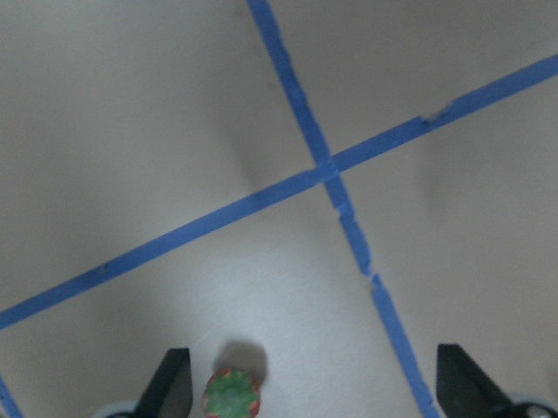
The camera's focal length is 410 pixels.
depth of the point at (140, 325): 24 cm
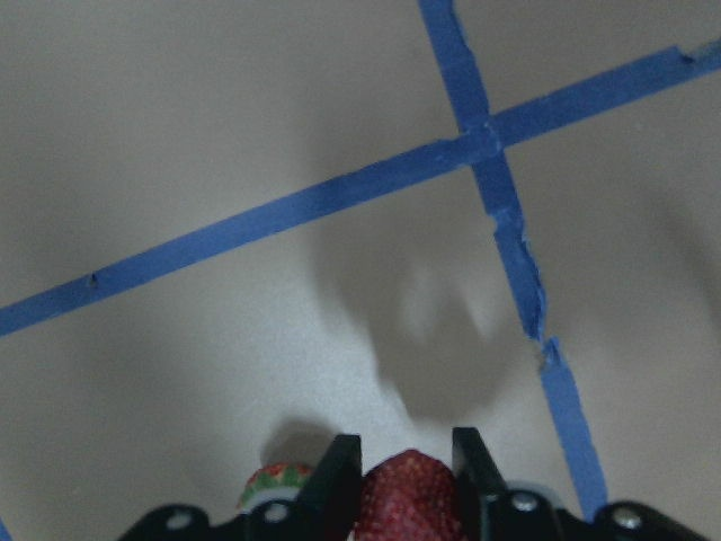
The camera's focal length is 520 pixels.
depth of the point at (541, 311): 16 cm
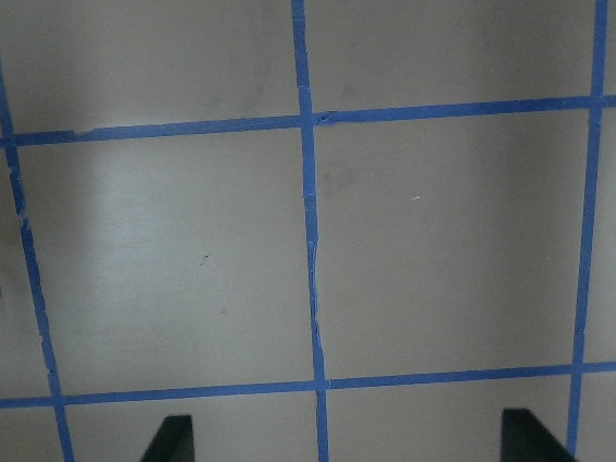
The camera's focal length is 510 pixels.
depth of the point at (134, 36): 40 cm
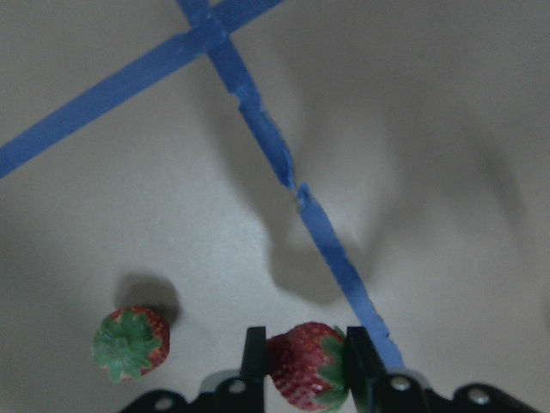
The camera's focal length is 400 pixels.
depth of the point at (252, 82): 14 cm
